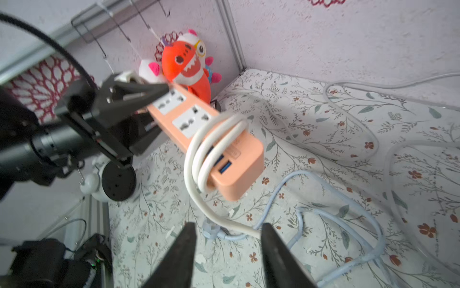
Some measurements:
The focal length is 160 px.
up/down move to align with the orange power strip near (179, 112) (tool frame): Up 4 cm
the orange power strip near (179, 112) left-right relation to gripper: Left
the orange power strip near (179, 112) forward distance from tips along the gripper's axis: 10 cm
